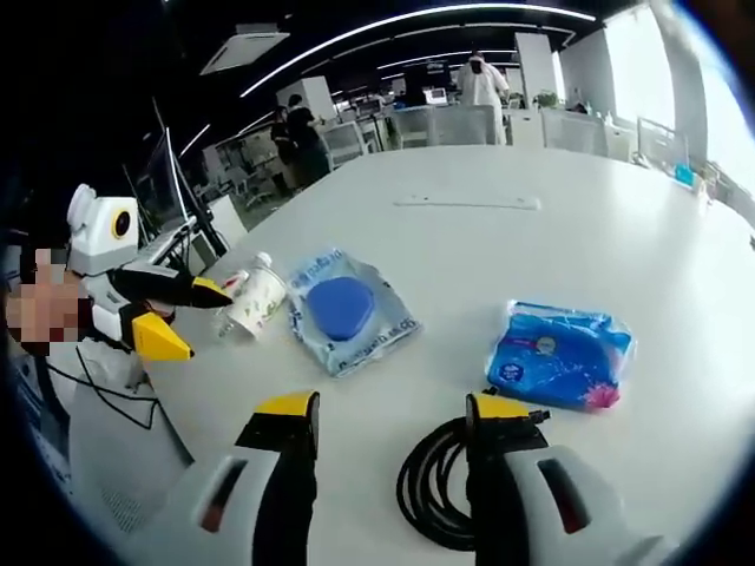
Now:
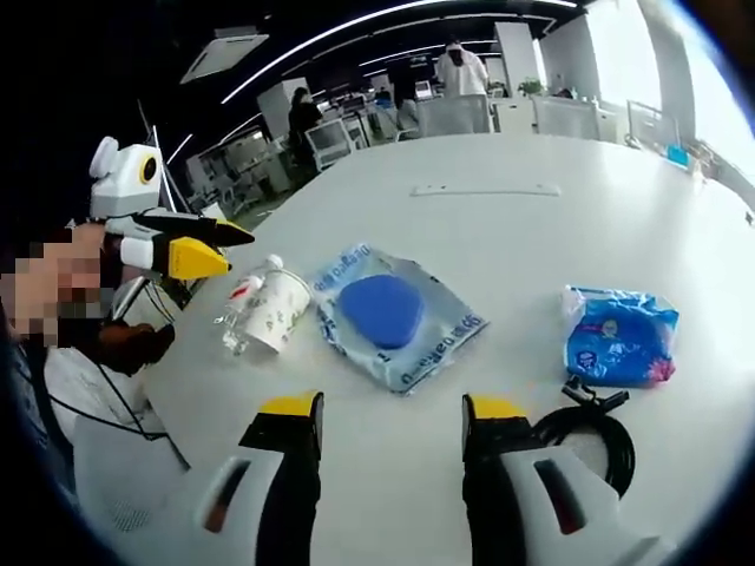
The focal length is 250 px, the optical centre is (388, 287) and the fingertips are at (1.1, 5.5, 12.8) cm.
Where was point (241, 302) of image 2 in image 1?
[229, 291]
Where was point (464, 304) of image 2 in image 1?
[405, 308]
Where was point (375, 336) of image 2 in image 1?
[328, 329]
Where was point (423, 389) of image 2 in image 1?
[352, 376]
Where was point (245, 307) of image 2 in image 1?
[233, 295]
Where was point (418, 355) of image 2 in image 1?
[357, 348]
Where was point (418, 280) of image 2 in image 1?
[374, 284]
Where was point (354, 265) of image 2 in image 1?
[327, 267]
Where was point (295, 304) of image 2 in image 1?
[271, 297]
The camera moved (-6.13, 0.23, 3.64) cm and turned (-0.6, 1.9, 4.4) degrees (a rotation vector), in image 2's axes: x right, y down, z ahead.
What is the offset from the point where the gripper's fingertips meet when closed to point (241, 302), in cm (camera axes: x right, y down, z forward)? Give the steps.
Same point in image 1: (229, 291)
Lens distortion: too large to triangulate
Depth by eye ≈ 28.2 cm
Right of the camera ≈ -19.0 cm
Down from the camera ≈ 1.9 cm
From the fingertips = (right, down, depth) - fingertips = (-19.0, 1.9, 28.2) - (1.1, 5.5, 12.8) = (-20.1, -3.6, 15.4) cm
Between the fingers? no
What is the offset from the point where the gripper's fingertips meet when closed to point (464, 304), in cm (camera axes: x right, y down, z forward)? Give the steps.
Same point in image 1: (405, 308)
Lens distortion: small
Corrected for the turn = (405, 308) rotated by (0.6, -1.9, -4.4) degrees = (398, 304)
Disparity in x = 398 - 464 = -66 px
Pixels from centre = 398 - 388 = 10 px
Depth = (focal length × move right - pixels from centre × move ahead) / disparity = (250 × (-6.13) - 10 × 3.64) / (-66) = (-1532.5 - 36.4) / (-66) = -1568.9 / (-66) = 23.8 cm
Right of the camera ≈ 7.5 cm
Down from the camera ≈ 1.7 cm
From the fingertips = (right, down, depth) - fingertips = (7.5, 1.7, 23.8) - (1.1, 5.5, 12.8) = (6.4, -3.8, 11.0) cm
Between the fingers? no
